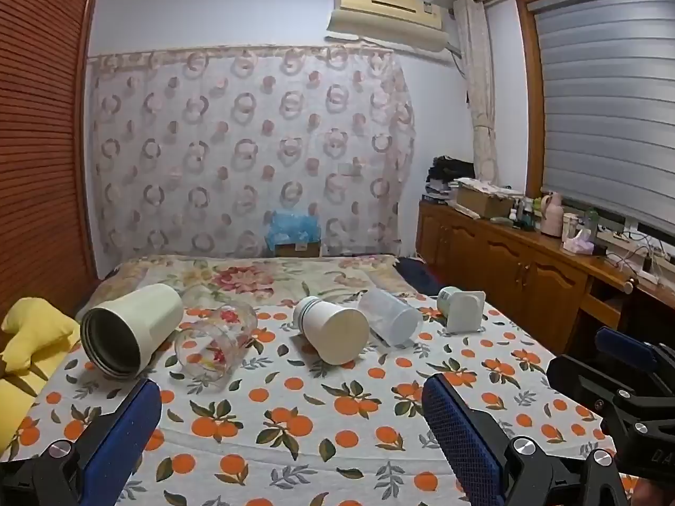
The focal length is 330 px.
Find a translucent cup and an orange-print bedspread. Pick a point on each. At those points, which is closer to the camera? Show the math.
Translucent cup: pixel (388, 317), depth ≈ 39.7 cm
Orange-print bedspread: pixel (293, 484), depth ≈ 22.5 cm
Depths: 22.5 < 39.7
Closer to the camera: orange-print bedspread
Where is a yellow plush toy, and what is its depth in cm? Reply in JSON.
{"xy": [18, 373], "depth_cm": 41.1}
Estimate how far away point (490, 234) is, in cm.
155.4
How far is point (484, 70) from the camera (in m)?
1.606
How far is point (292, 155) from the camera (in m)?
2.106
